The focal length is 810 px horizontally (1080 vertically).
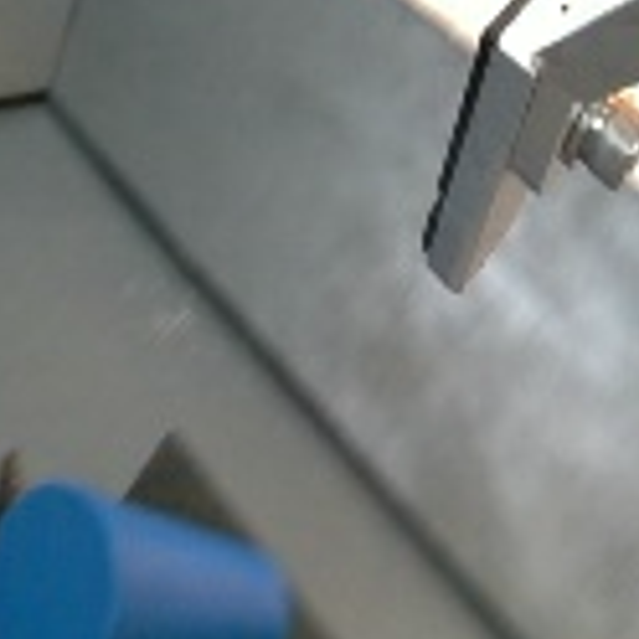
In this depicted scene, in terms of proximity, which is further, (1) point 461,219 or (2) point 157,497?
(2) point 157,497

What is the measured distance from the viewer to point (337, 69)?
1.743ft

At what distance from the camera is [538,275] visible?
482 millimetres

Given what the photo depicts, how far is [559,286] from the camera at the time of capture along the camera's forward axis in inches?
18.89

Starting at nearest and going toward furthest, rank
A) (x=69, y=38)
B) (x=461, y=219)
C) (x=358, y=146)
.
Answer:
(x=461, y=219)
(x=358, y=146)
(x=69, y=38)

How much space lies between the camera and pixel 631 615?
433 mm

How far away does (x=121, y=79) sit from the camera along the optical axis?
0.548 meters

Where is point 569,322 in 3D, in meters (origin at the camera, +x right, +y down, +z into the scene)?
(0.138, 0.000, 0.473)

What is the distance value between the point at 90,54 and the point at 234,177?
13.8cm

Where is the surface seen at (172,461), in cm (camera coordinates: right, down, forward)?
(-6.6, 4.7, 36.1)

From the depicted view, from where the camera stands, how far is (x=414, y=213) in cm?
49.9

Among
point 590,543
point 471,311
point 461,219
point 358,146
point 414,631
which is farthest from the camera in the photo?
point 358,146

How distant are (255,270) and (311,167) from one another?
0.204ft

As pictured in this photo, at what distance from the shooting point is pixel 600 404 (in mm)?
460

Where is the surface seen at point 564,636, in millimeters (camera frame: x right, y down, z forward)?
(120, 116, 433)

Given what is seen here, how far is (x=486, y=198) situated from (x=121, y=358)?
345 mm

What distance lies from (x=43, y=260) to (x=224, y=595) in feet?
0.802

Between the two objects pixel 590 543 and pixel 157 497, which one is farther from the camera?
pixel 590 543

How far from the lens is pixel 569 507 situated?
0.448m

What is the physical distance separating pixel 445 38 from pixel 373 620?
0.919ft

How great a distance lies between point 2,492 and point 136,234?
0.263 meters

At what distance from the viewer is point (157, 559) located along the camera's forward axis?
0.728ft
